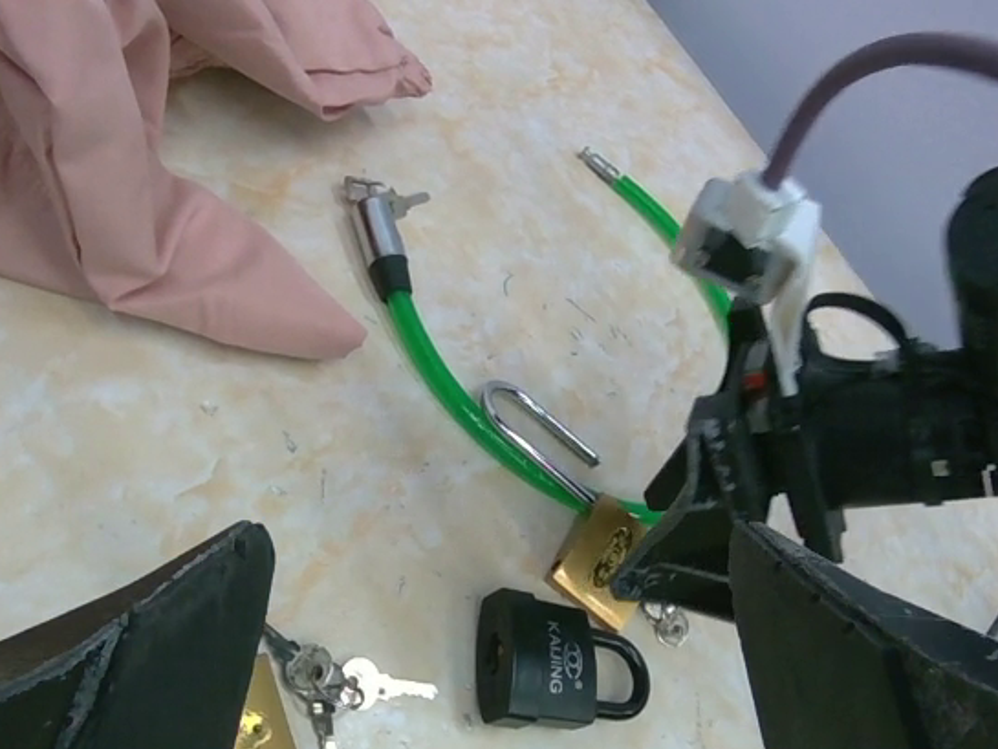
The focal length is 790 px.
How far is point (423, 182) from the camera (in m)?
0.49
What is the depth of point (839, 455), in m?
0.28
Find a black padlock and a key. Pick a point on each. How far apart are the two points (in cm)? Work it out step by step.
Black padlock: at (535, 640), depth ≈ 34.0 cm
Key: at (374, 687), depth ≈ 32.2 cm
Gap across the image ≈ 6.8 cm
Depth gap = 34.0 - 32.2 = 1.8 cm
Total distance = √(gap across the image² + depth gap²) = √(6.8² + 1.8²) = 7.0 cm
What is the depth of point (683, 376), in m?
0.53
